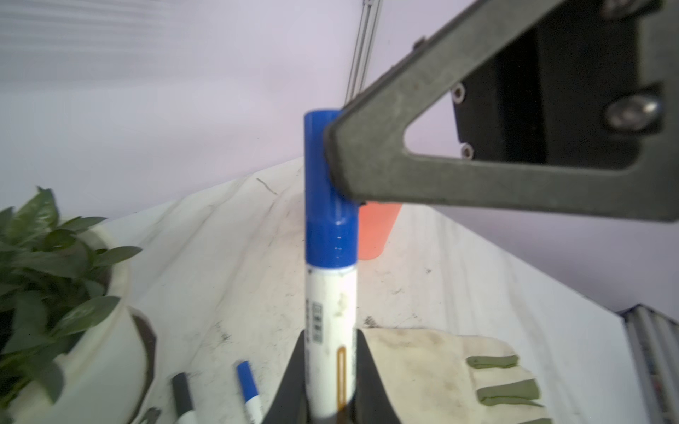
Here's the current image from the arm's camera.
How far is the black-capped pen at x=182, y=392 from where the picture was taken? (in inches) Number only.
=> 8.9
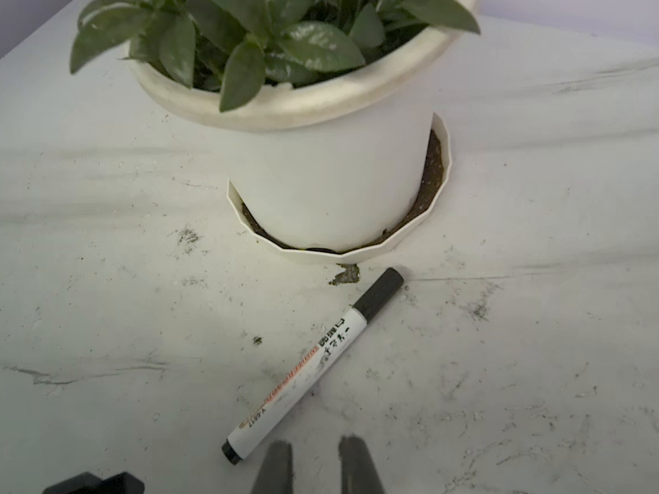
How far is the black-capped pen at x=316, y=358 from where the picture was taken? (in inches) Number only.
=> 8.8
